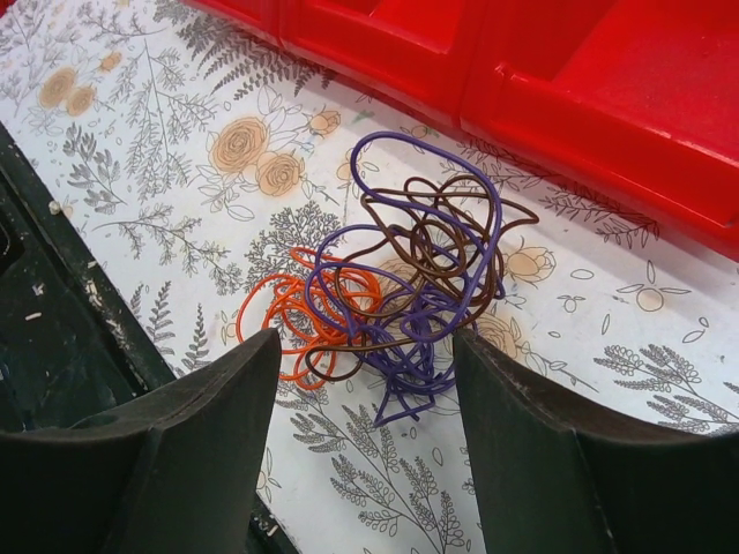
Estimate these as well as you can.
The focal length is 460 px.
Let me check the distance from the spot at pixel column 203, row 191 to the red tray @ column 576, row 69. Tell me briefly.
210 mm
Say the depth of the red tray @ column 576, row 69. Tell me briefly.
209 mm.
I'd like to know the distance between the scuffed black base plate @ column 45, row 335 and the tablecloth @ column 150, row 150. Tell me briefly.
About 135 mm apart.
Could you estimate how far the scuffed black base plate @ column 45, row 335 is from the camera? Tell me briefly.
Looks like 281 mm.
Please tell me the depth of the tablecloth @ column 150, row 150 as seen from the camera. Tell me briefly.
About 301 mm.
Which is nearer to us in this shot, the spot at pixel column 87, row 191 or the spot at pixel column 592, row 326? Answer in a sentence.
The closer one is the spot at pixel column 592, row 326.
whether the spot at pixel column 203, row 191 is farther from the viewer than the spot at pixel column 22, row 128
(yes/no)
no
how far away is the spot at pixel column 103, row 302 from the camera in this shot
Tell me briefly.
Depth: 277 mm.
